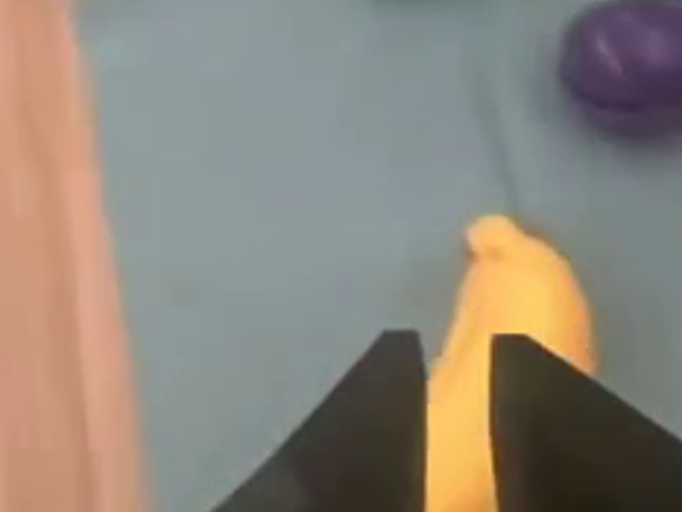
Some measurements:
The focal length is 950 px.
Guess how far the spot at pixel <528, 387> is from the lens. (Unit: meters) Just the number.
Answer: 0.094
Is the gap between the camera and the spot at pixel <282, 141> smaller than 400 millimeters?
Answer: Yes.
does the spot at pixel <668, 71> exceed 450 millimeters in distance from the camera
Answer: No.
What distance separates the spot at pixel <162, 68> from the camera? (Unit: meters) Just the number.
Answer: 0.269
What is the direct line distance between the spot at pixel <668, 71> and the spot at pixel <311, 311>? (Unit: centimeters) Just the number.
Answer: 10.7
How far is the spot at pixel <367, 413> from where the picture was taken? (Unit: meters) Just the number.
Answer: 0.081
